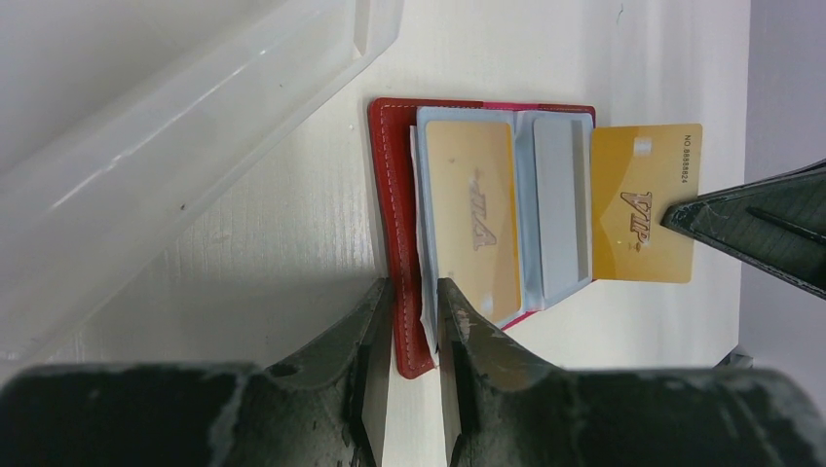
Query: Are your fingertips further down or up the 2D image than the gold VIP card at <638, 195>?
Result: Down.
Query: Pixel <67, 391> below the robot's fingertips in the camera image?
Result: Yes.
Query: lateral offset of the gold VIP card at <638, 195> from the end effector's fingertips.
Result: Right: 0.120 metres.
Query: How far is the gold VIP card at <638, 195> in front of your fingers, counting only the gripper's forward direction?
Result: 0.078 metres.
